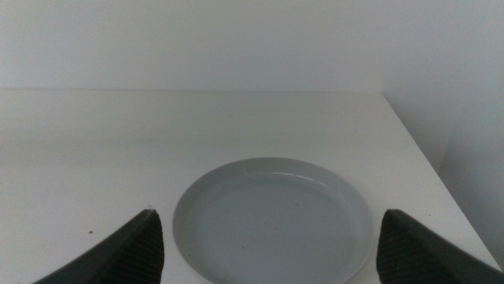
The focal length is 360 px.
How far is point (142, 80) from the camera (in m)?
0.63
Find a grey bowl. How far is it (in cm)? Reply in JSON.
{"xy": [272, 213], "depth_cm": 36.2}
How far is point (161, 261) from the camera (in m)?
0.12
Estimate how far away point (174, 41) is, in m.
0.59
